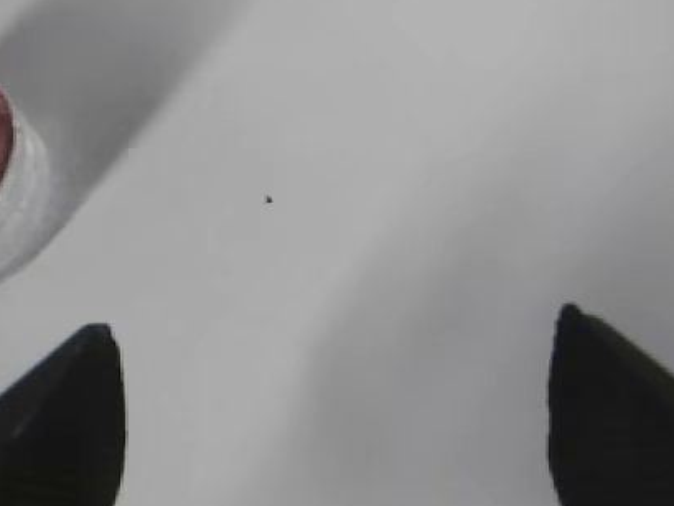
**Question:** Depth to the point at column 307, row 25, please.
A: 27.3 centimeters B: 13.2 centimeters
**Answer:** A: 27.3 centimeters

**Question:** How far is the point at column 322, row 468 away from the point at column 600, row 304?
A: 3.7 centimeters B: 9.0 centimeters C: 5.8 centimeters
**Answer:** B: 9.0 centimeters

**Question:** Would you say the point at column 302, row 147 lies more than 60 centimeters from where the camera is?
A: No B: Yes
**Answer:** A: No

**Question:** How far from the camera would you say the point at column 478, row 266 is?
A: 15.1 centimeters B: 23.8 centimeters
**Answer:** B: 23.8 centimeters

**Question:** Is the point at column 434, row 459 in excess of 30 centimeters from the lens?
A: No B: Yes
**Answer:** A: No

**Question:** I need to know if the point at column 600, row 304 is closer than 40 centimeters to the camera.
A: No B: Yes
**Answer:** B: Yes

